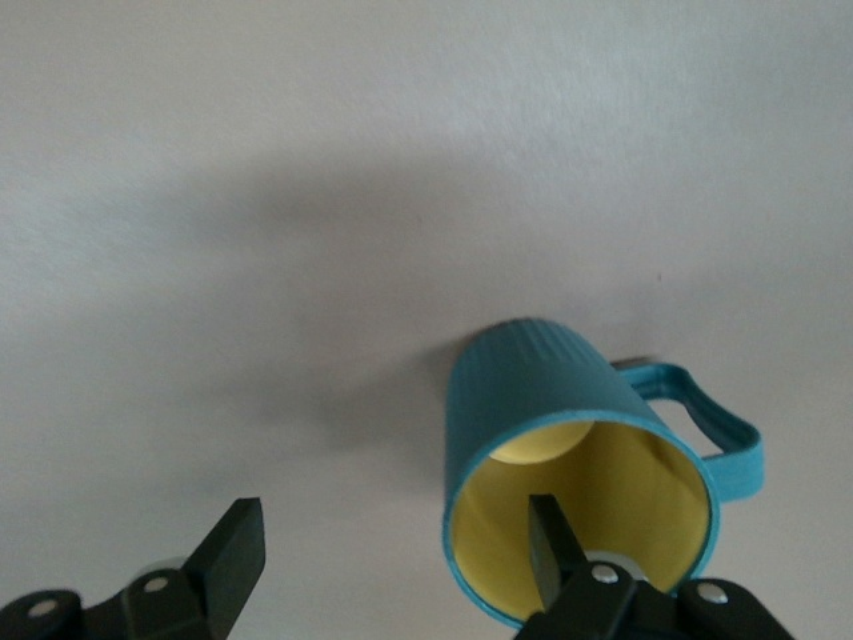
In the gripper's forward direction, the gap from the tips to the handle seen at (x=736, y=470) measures one centimetre.
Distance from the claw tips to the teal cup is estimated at five centimetres.
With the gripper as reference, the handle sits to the right.
